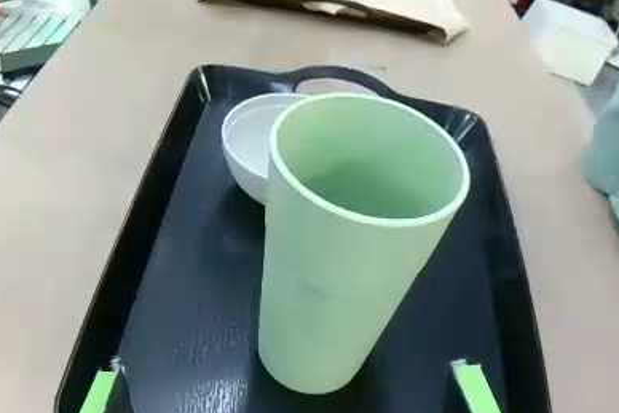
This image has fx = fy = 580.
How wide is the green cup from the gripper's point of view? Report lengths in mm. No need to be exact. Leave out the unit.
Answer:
74
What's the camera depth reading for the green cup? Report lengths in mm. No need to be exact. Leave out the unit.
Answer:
219
